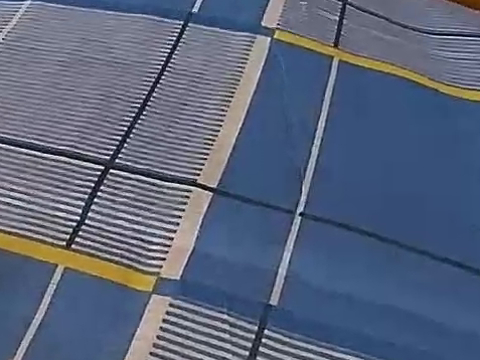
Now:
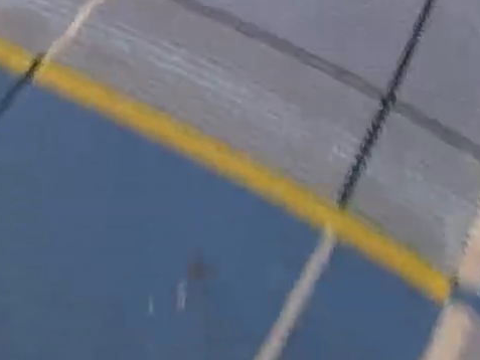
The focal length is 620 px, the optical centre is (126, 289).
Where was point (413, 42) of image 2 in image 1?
[137, 112]
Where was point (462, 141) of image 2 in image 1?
[169, 176]
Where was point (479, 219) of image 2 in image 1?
[180, 228]
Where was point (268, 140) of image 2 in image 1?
[18, 214]
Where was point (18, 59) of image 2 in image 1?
out of view
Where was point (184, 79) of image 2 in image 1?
out of view
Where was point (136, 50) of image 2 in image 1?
out of view
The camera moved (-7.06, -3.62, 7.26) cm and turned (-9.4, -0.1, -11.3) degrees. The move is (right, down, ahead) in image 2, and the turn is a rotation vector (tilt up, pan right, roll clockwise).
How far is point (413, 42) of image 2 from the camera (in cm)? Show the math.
In image 1: (137, 112)
Lens distortion: too large to triangulate
Estimated depth: about 17.9 cm
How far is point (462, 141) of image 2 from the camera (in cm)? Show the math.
In image 1: (169, 176)
Lens distortion: too large to triangulate
Estimated depth: about 16.4 cm
